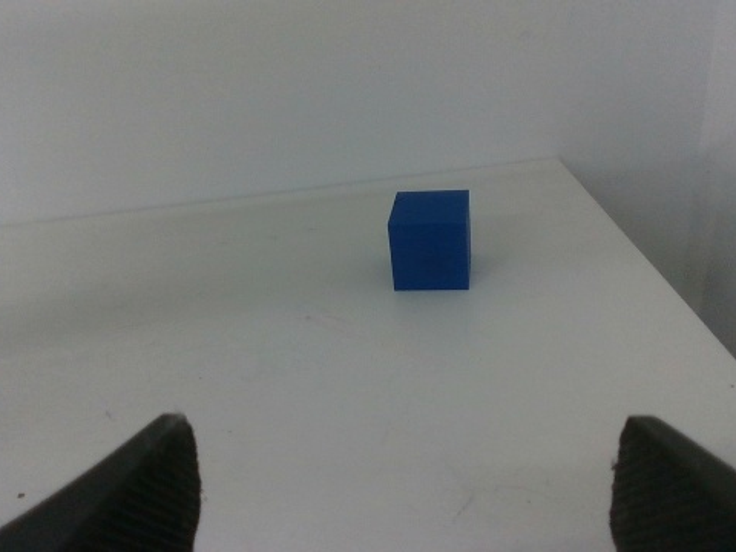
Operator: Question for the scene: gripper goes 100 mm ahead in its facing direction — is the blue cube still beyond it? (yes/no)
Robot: yes
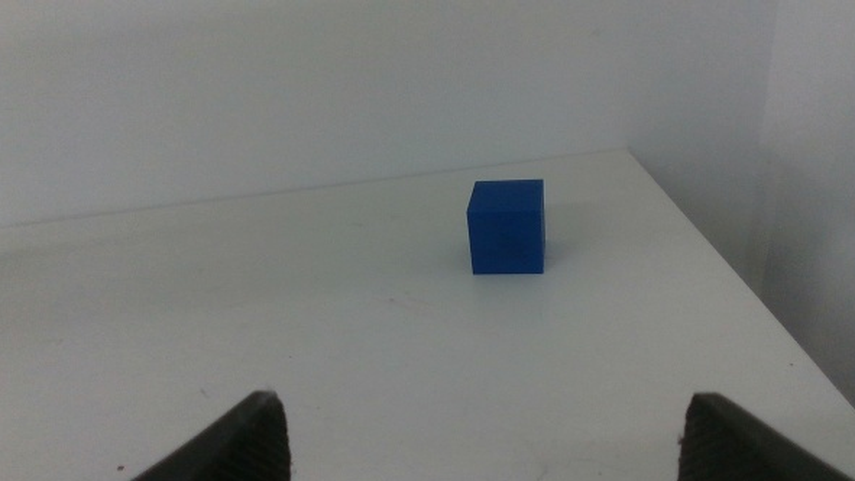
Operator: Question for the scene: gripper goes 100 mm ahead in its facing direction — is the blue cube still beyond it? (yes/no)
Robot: yes
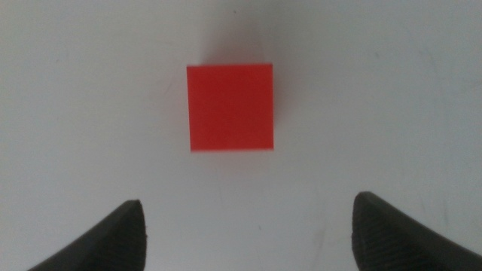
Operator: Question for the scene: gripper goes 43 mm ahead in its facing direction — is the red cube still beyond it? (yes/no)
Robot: yes
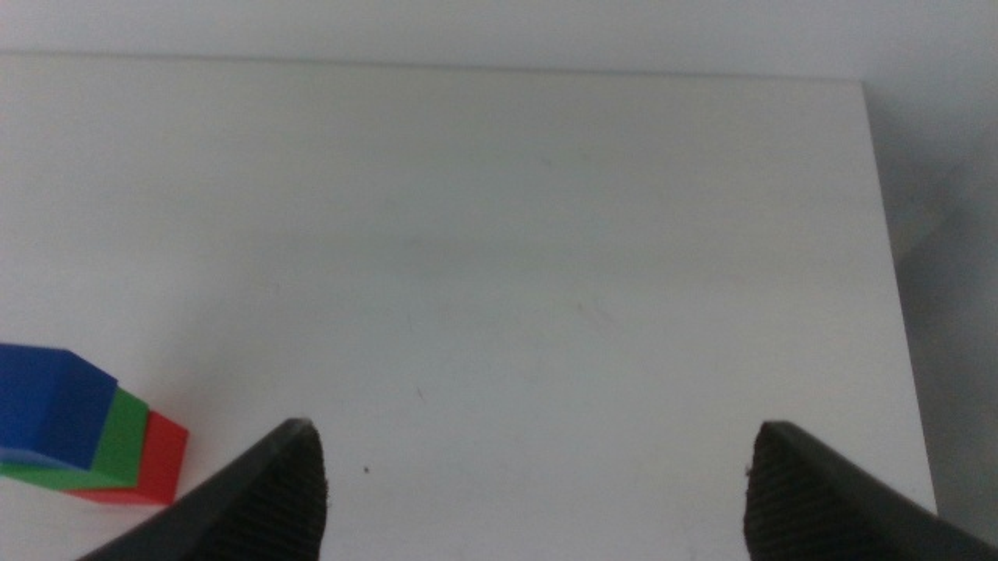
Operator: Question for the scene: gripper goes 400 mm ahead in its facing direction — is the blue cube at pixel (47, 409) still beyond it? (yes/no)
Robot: no
